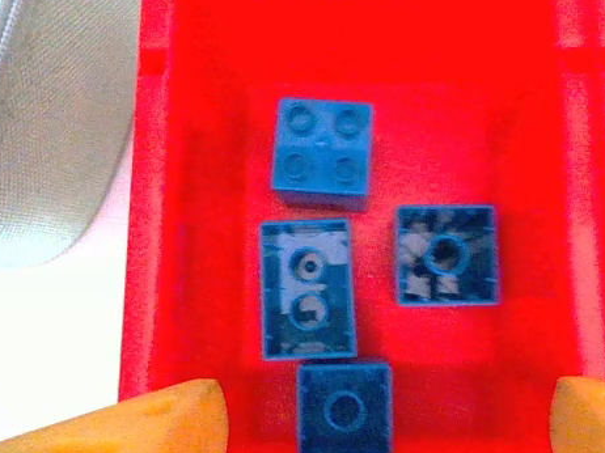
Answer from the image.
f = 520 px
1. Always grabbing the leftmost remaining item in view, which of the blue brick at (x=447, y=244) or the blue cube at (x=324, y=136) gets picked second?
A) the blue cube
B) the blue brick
B
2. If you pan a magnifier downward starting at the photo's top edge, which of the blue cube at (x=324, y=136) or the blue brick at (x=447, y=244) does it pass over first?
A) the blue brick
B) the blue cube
B
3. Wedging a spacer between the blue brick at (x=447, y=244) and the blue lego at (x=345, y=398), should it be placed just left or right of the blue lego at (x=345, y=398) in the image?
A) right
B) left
A
